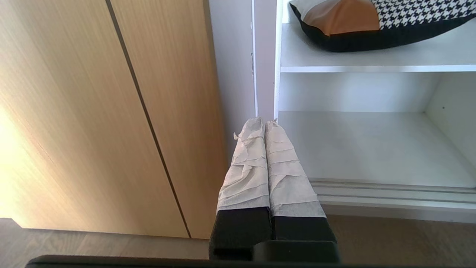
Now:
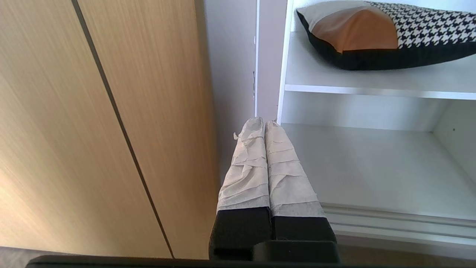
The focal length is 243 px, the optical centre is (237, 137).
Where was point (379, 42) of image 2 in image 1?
[363, 24]
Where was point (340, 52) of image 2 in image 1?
[328, 35]
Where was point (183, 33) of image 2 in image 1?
[193, 18]
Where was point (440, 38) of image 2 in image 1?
[416, 18]
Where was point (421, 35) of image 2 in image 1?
[399, 16]
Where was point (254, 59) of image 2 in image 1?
[252, 42]
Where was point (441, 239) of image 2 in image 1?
[432, 205]
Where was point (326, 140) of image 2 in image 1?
[324, 124]
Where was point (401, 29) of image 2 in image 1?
[382, 12]
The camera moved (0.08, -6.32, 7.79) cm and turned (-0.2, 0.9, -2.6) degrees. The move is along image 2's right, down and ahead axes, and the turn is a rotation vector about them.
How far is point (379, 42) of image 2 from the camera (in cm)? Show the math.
Match in image 1: (363, 24)
Lens distortion: small
Without the rotation = (363, 24) rotated by (0.2, -0.9, 2.6) degrees = (363, 30)
Parallax in x = 363 - 379 = -16 px
Pixels from centre = 363 - 237 = 126 px
Depth = (focal length * move right - pixels from centre * move ahead) / parallax = (243 * 0.08 - 126 * 7.79) / (-16) = (19.44 - 981.54) / (-16) = -962.1 / (-16) = 60.1 cm
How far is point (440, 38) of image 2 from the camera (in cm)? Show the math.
Match in image 1: (416, 18)
Lens distortion: small
Without the rotation = (416, 18) rotated by (0.2, -0.9, 2.6) degrees = (416, 26)
Parallax in x = 416 - 440 = -24 px
Pixels from centre = 416 - 237 = 179 px
Depth = (focal length * move right - pixels from centre * move ahead) / parallax = (243 * 0.08 - 179 * 7.79) / (-24) = (19.44 - 1394.41) / (-24) = -1374.97 / (-24) = 57.3 cm
